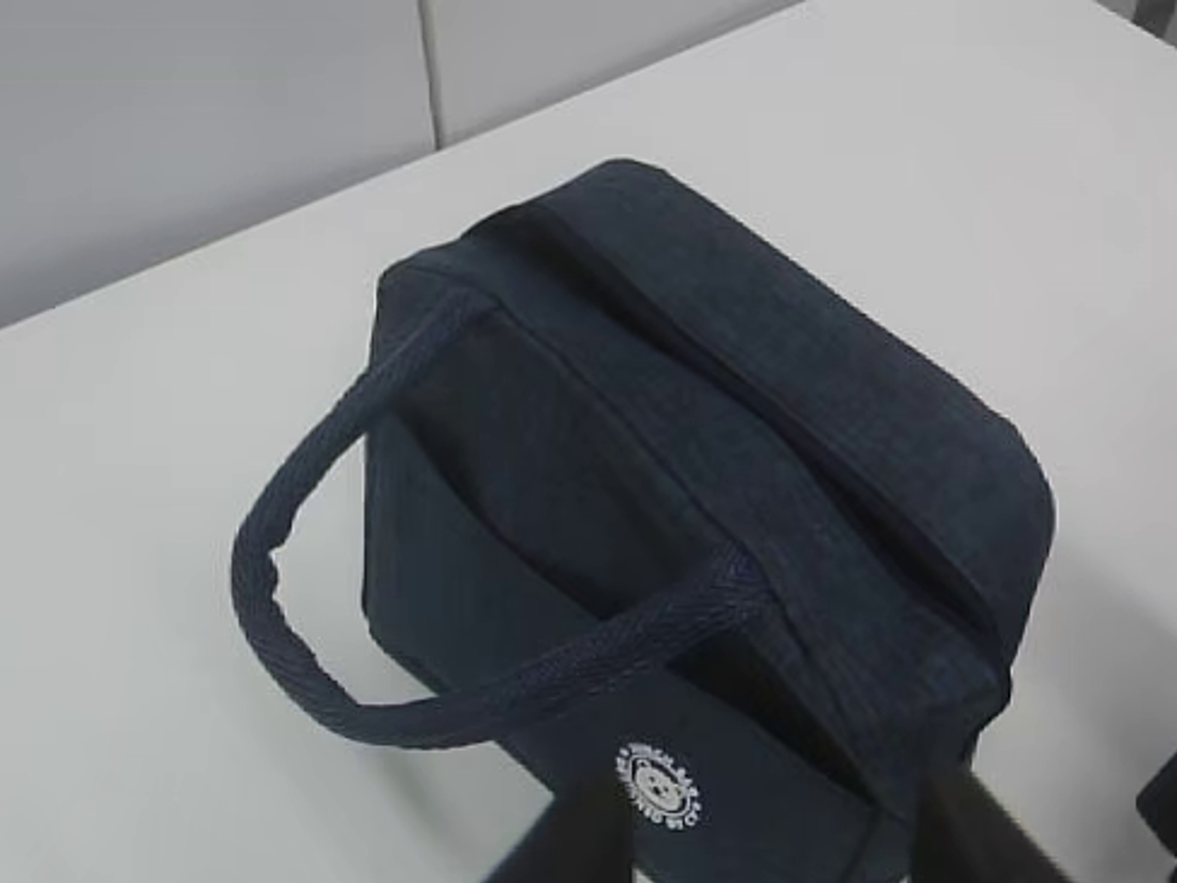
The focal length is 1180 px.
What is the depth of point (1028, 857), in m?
0.098
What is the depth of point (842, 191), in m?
0.678
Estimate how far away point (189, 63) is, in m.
0.536
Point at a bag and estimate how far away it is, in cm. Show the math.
Location: (705, 483)
Endpoints: (362, 374), (980, 730)
Apparent size = √((980 − 362)² + (730 − 374)²) = 713 px
Real size ≈ 19.5 cm
Distance = focal length × real size ÷ apparent size = 1180 × 19.5 ÷ 713 = 32.3 cm
